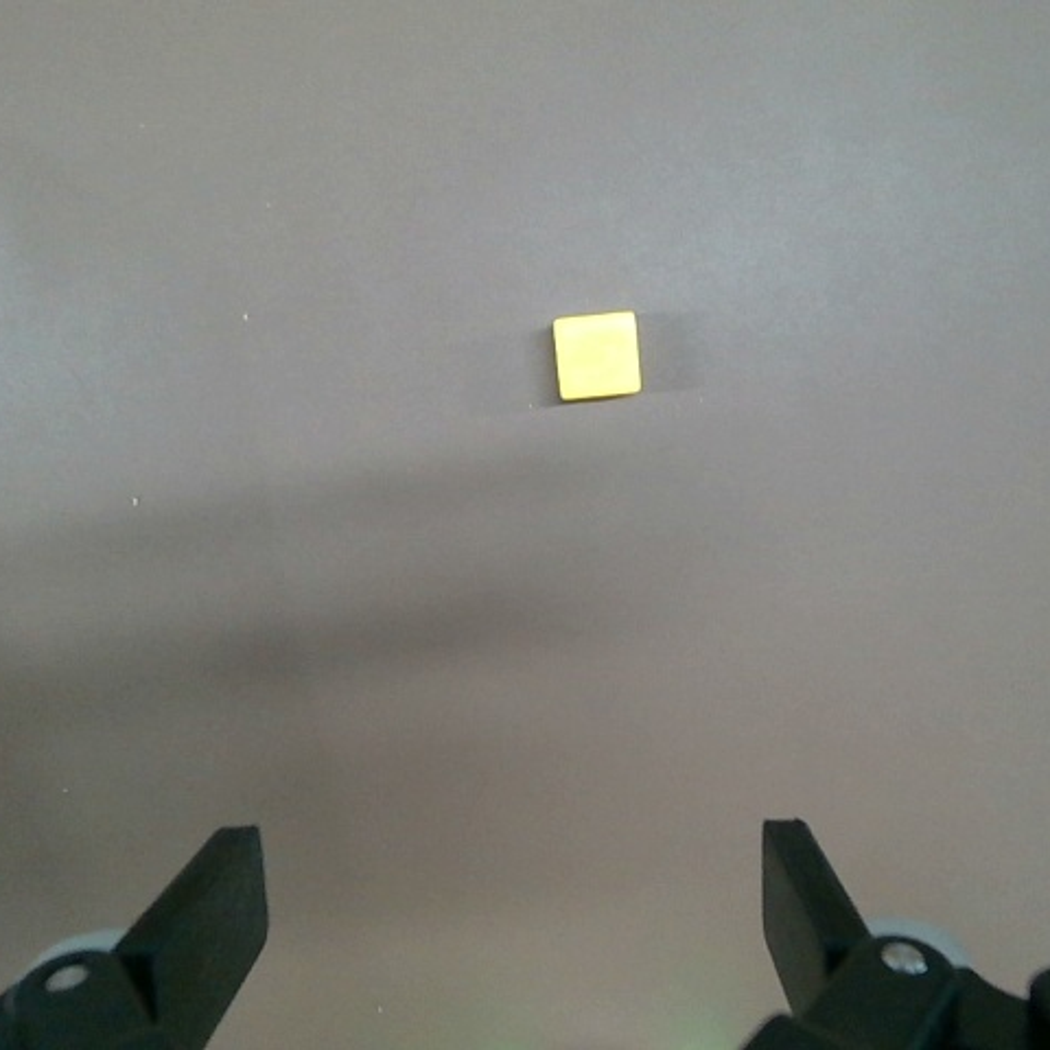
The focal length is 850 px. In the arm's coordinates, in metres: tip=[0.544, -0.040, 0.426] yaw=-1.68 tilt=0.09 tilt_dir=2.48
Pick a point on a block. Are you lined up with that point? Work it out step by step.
Block: at (596, 355)
Going straight down, the gripper lands at: (578, 495)
Offset right in the image ≈ 0.013 m
Offset up in the image ≈ 0.094 m
Image right, in the arm's axes = (cos(yaw), sin(yaw)) = (cos(-1.68), sin(-1.68)) = (-0.109, -0.994)
Image up, in the arm's axes = (-sin(yaw), cos(yaw)) = (0.994, -0.109)
Move = offset right × image right + offset up × image up = 0.013 × (-0.109, -0.994) + 0.094 × (0.994, -0.109) = (0.092, -0.023) m
New position = tip + move = (0.544, -0.040) + (0.092, -0.023) = (0.636, -0.063) m
Length of the move = √(0.092² + (-0.023)²) = 0.095 m
Lined up (within 0.02 m)? 0.095 ≥ 0.02, so no
